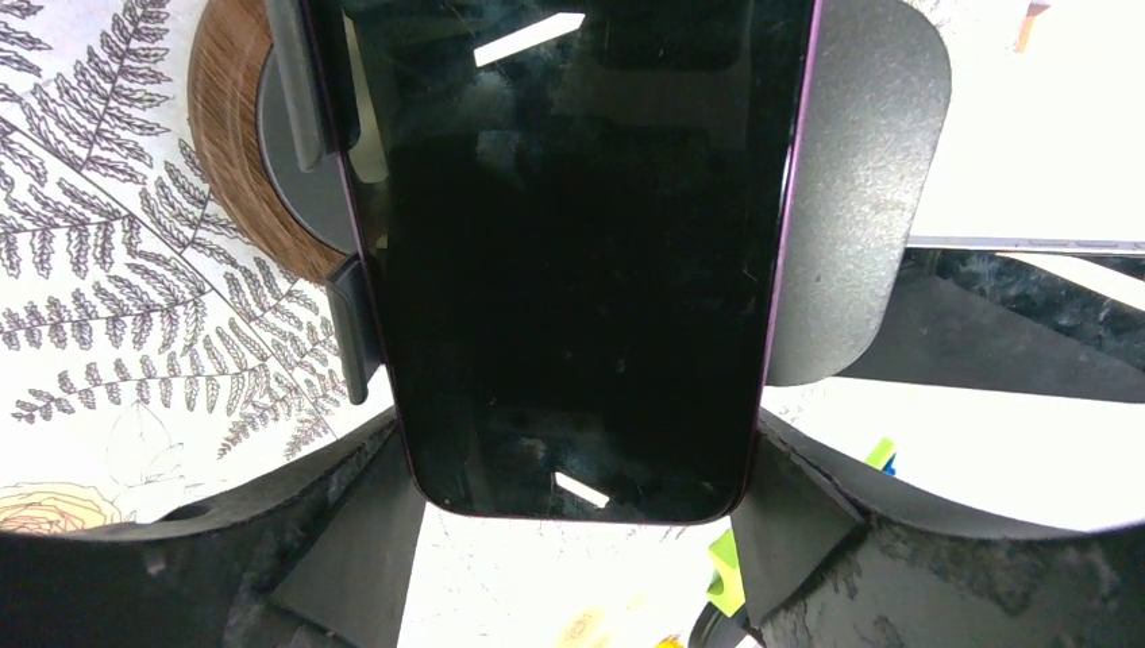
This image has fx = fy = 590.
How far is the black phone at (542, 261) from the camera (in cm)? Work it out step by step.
Physical span ≈ 6.5 cm
Edges: (367, 261), (781, 261)
Span in pixels = 781 - 367 = 414 px
Depth = focal length * physical span / span in pixels = 590 * 6.5 / 414 = 9.3 cm
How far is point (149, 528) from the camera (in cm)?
6.4
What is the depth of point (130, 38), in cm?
11.6
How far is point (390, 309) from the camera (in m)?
0.099
